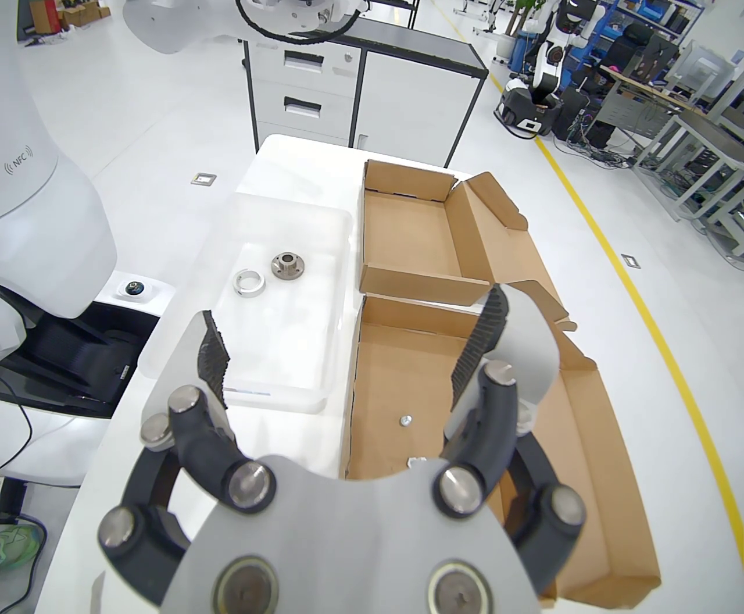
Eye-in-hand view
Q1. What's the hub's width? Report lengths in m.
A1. ~0.055 meters

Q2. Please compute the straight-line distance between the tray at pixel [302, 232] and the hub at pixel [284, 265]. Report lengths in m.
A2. ~0.079 meters

